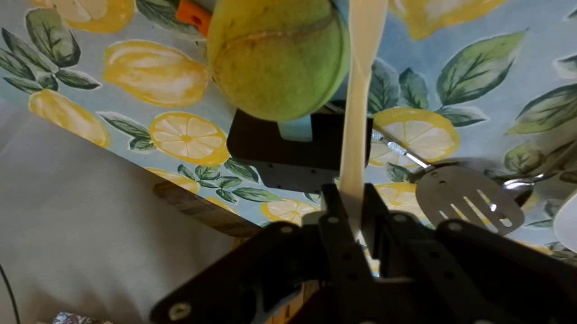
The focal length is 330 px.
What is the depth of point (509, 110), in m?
0.217
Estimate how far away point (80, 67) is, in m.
0.252
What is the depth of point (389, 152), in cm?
27.0
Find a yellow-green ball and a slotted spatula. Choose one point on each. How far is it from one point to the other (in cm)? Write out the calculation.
Yellow-green ball: at (279, 58), depth ≈ 13.1 cm
Slotted spatula: at (469, 198), depth ≈ 27.8 cm
Difference in the image plane ≈ 17.0 cm
Depth difference = 27.8 - 13.1 = 14.7 cm
Distance = √(difference in the image plane² + depth difference²) = √(17.0² + 14.7²) = 22.5 cm
